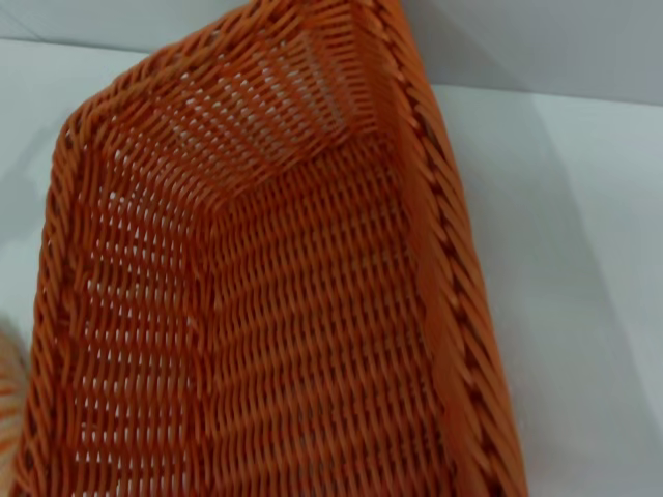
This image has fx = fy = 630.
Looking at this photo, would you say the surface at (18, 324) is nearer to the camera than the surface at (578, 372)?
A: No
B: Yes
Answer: A
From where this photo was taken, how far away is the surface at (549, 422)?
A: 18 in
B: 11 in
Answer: B
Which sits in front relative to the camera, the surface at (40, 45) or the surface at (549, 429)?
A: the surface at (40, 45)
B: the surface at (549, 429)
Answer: B
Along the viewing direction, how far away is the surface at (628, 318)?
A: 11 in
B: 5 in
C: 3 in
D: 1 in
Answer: A
